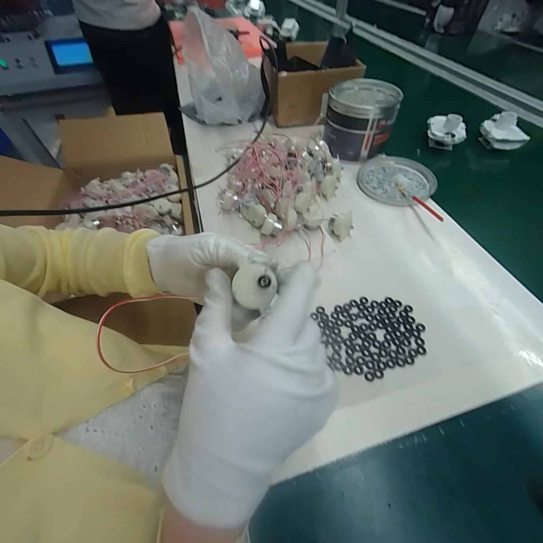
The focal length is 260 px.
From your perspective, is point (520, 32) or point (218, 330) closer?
point (218, 330)

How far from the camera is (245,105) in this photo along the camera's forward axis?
1.764 feet

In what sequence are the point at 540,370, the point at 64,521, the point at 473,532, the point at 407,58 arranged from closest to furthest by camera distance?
1. the point at 64,521
2. the point at 473,532
3. the point at 540,370
4. the point at 407,58

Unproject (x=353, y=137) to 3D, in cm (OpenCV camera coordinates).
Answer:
(14.8, -24.4, 46.4)

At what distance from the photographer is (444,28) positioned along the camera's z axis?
3.512 ft

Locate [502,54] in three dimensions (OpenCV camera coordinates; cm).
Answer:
(99.6, -93.3, 110.1)

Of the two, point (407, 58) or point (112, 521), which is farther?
point (407, 58)

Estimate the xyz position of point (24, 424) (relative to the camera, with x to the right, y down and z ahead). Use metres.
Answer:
(-0.151, 0.094, 0.156)

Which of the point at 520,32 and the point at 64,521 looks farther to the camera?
the point at 520,32

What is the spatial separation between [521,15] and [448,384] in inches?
64.09

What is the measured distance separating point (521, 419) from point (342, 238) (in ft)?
0.876

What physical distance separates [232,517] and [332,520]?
0.107m

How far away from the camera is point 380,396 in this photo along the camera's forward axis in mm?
253

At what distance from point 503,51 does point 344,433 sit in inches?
65.76

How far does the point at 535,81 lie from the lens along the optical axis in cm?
107.4

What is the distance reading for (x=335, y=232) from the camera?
379mm

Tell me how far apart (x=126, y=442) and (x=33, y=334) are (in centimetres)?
11.1

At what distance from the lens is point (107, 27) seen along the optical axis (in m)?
0.921

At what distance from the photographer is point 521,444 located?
0.228 metres

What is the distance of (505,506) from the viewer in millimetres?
204

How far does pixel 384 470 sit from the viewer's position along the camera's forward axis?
22.1 centimetres

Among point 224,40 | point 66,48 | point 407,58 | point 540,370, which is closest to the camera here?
point 540,370

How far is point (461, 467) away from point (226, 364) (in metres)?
0.231
